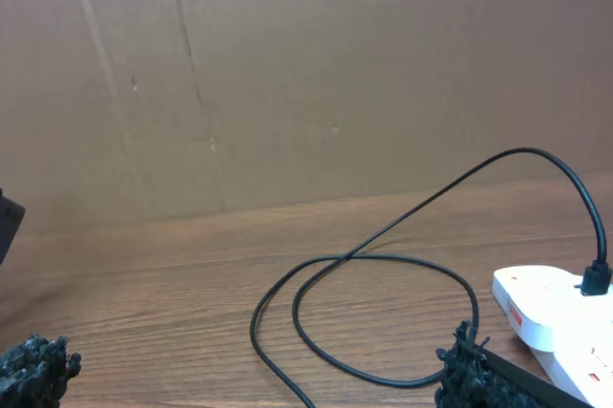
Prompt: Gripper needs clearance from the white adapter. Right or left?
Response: left

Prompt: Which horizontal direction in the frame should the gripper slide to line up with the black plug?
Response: right

